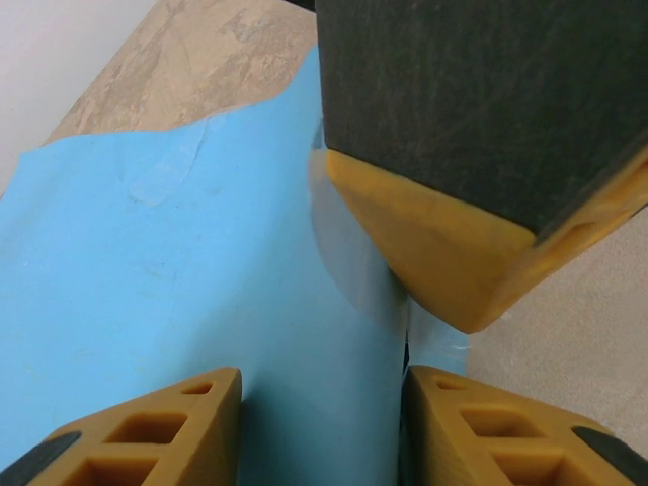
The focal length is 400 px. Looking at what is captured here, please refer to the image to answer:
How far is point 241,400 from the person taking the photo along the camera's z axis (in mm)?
88

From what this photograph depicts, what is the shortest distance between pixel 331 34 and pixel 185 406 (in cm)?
6.8

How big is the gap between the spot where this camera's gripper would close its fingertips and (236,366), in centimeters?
2.3

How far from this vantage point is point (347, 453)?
0.076m

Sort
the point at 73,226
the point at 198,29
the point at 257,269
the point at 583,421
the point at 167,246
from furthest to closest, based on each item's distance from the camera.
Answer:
the point at 198,29 → the point at 73,226 → the point at 167,246 → the point at 257,269 → the point at 583,421

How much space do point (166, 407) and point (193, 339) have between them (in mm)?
38

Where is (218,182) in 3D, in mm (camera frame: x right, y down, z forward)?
(-33, -19, 129)

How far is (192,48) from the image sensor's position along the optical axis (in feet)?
1.194

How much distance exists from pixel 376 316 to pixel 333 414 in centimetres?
2.2

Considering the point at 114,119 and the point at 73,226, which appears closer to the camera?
the point at 73,226

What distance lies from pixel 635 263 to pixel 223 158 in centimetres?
14.0

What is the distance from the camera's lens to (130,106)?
37.4cm

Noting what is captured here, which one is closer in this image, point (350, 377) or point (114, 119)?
point (350, 377)

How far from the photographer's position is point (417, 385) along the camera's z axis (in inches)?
3.16

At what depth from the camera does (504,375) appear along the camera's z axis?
132 millimetres

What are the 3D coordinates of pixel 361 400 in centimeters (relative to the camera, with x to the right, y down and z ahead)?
(0.8, 3.2, 7.9)

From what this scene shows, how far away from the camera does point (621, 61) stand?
34mm

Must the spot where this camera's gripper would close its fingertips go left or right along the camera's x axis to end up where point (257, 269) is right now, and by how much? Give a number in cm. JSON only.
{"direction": "left", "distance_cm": 1.8}

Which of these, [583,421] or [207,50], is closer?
[583,421]

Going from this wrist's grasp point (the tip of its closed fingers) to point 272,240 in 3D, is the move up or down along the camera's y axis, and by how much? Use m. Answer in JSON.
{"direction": "up", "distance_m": 0.034}

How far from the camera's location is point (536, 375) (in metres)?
0.128

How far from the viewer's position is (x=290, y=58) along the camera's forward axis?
278mm

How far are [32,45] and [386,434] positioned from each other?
0.549m

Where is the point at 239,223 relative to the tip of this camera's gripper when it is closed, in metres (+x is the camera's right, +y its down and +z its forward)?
(-0.025, -0.039, 0.025)

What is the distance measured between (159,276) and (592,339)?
0.458 ft

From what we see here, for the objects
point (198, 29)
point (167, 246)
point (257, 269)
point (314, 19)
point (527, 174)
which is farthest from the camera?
point (198, 29)

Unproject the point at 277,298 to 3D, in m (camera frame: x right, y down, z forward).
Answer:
(-0.011, 0.014, 0.099)
